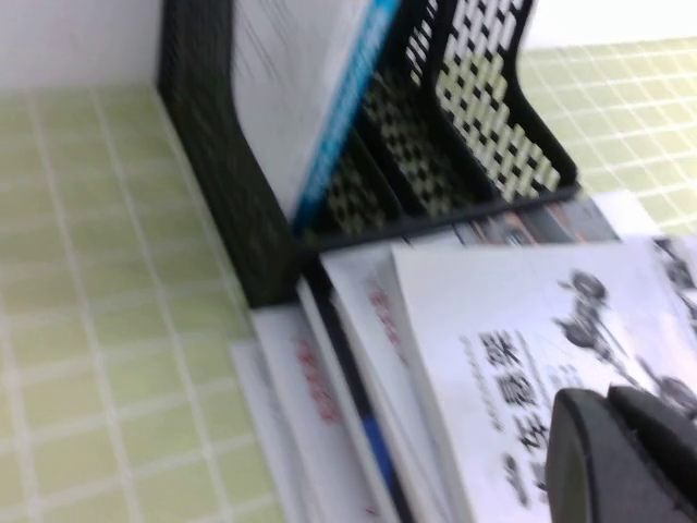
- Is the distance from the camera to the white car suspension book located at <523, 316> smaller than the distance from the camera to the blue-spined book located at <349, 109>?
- No.
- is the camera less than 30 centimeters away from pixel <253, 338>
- No.
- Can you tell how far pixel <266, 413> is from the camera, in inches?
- 17 inches.
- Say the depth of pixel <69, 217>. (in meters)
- 0.49 meters.
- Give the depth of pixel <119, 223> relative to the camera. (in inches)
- 20 inches.
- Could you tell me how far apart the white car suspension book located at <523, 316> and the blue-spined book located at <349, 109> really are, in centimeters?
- 17 centimeters.
